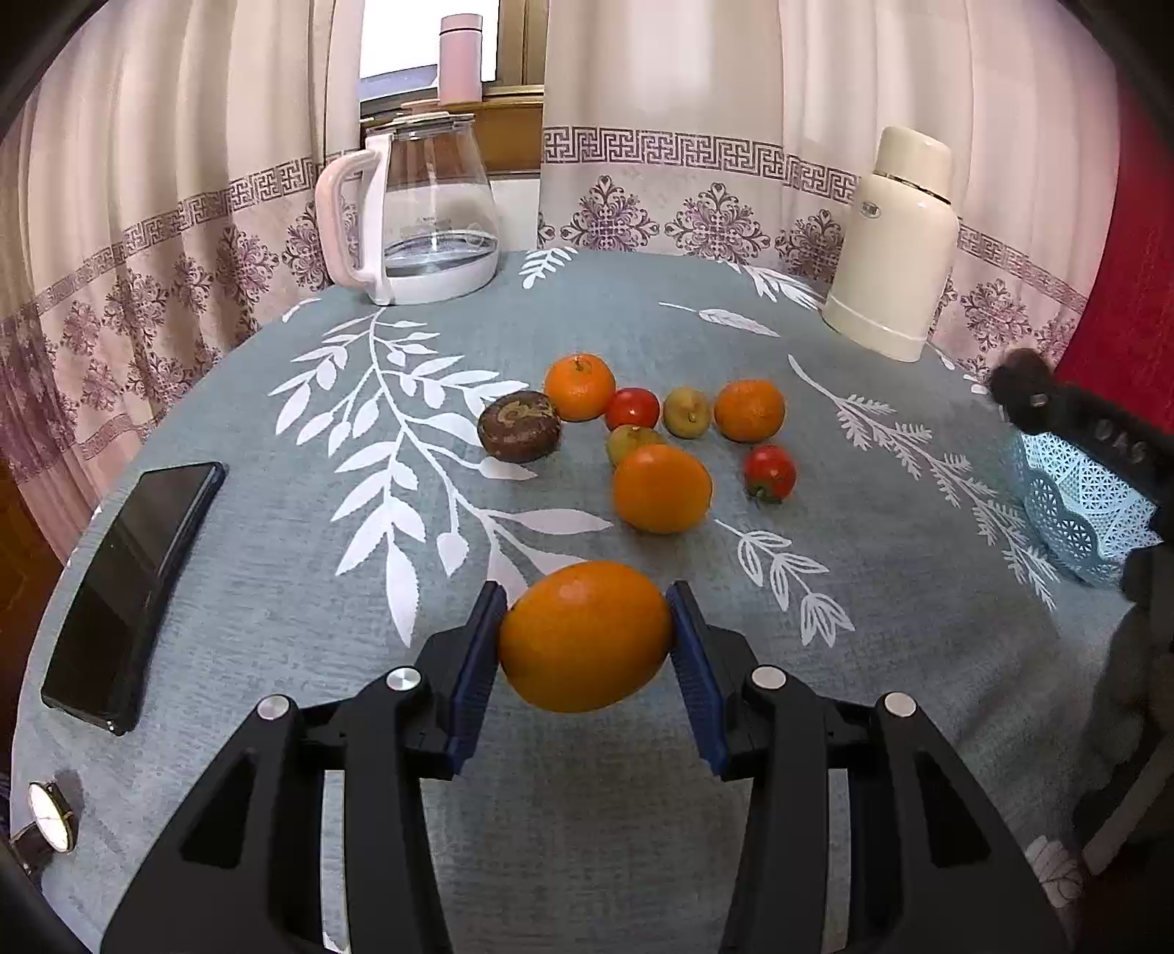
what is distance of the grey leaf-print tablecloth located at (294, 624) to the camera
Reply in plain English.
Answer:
The grey leaf-print tablecloth located at (294, 624) has a depth from the camera of 14.3 cm.
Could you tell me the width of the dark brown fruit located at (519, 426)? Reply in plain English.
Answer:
The dark brown fruit located at (519, 426) measures 4.0 cm across.
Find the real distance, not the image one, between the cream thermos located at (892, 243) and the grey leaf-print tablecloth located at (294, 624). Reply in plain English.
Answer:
The 3D distance between the cream thermos located at (892, 243) and the grey leaf-print tablecloth located at (294, 624) comes to 52.7 cm.
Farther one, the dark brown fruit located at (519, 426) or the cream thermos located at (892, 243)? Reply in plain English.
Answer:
Depth comparison of the dark brown fruit located at (519, 426) and the cream thermos located at (892, 243): the farther is the cream thermos.
